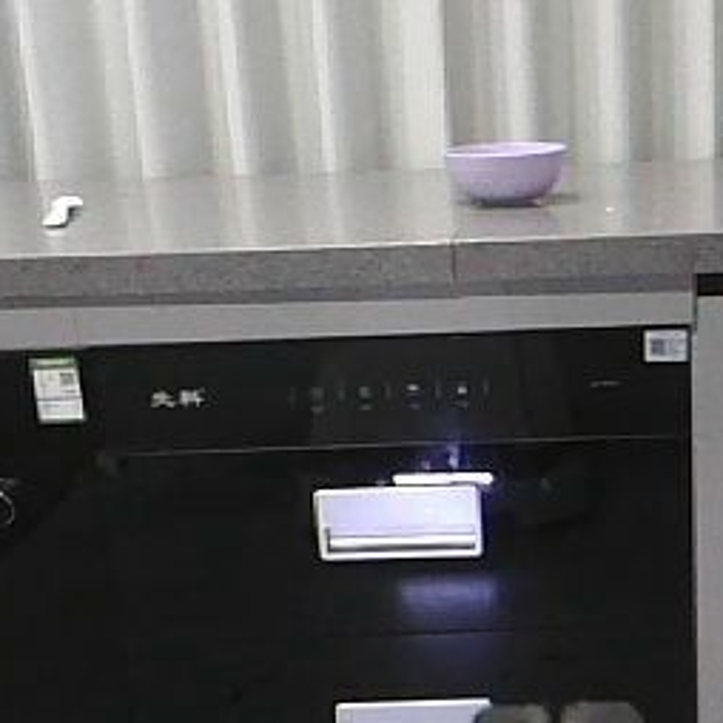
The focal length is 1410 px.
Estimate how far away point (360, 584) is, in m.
1.422
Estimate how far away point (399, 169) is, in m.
1.887
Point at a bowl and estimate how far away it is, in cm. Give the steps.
Pixel: (493, 172)
Opposite edges: (451, 173), (559, 173)
Size in pixels = 559 - 451 = 108 px
True size ≈ 11.4 cm
Distance = focal length × true size / size in pixels = 1410 × 11.4 / 108 = 148.8 cm
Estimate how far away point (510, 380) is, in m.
1.348
